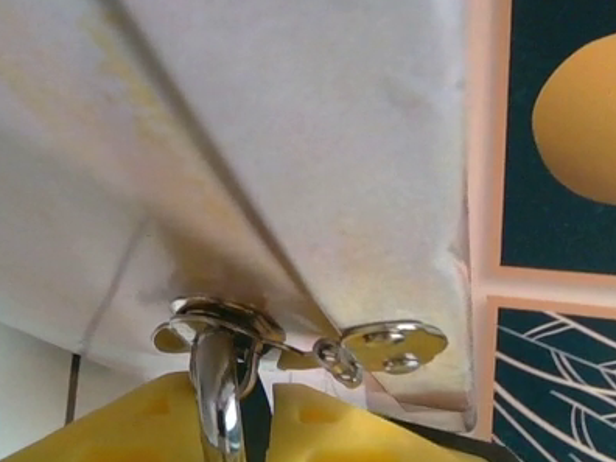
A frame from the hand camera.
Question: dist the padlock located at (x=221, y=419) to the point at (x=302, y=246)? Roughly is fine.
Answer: 2 centimetres

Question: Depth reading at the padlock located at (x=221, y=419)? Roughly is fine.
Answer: 7 centimetres

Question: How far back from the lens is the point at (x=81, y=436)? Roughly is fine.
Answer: 7 centimetres

